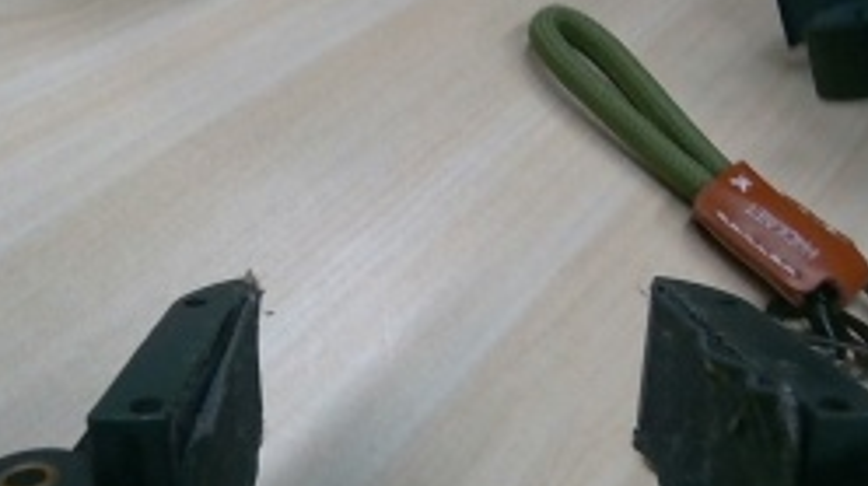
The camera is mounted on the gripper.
At what distance from the camera does the orange leather tag @ (803,253) appear? Measure in cm. A rough figure will do. Leave out the unit.
Answer:
17
What does the orange leather tag @ (803,253) measure lengthwise? Measure in cm. A rough figure will do. Leave out the unit.
Answer:
4
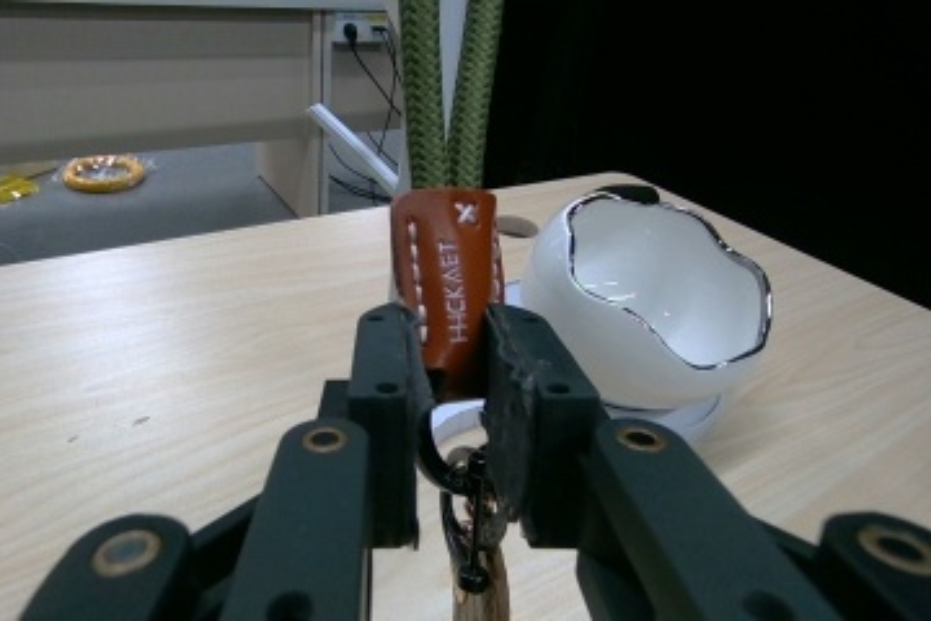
At what distance from the camera does the orange leather tag @ (446,257) appear? Measure in cm. A rough figure will do. Leave out the unit.
Answer:
11
